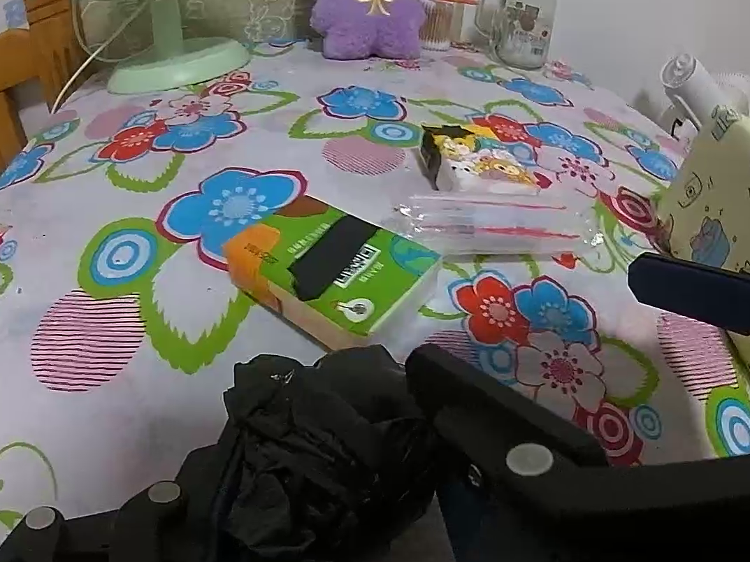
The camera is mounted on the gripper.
Operator: For a two-finger grasp, how wide is the green tissue pack near column 330, row 275? Report lengths in metres.
Robot: 0.072 m
Operator: Find the distance between the green tissue pack near column 330, row 275 and the black bag near column 298, row 484. Report lengths in metres.
Robot: Close to 0.089 m.
Operator: How far from the jar near column 522, row 16 is the flowered cloth near column 113, row 205? Report lengths in metres.
Robot: approx 0.516 m
Operator: Need to know the nearer one: the jar near column 522, row 16 or the flowered cloth near column 113, row 205.
Robot: The flowered cloth is nearer.
Operator: Please tell me whether the cartoon pack near column 477, row 159 or the black bag near column 298, row 484 is farther from the camera.
Robot: That's the cartoon pack.
